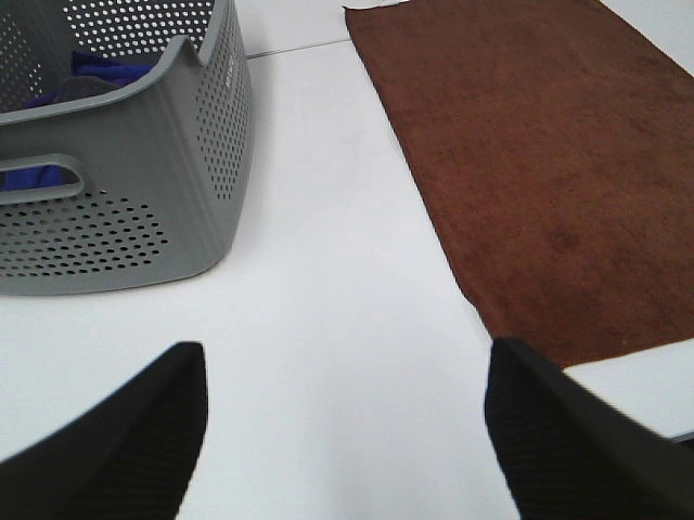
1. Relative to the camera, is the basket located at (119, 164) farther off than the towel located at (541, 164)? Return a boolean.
false
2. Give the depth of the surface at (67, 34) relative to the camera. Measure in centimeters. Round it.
roughly 64 cm
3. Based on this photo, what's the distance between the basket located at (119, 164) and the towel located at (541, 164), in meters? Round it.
roughly 0.38 m
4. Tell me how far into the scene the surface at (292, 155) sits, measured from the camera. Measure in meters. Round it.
roughly 0.56 m
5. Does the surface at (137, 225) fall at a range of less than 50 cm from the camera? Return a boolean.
true
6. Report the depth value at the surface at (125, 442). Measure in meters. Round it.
roughly 0.08 m
